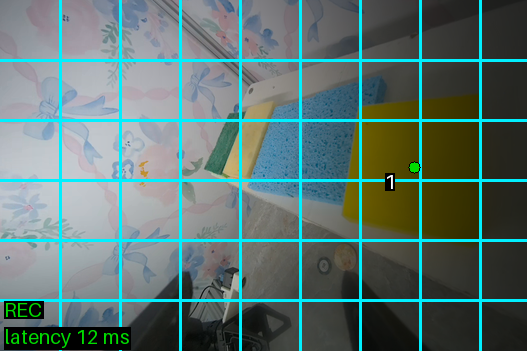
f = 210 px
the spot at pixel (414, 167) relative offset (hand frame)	Right 9.6 centimetres, up 2.5 centimetres, forward 5.6 centimetres.
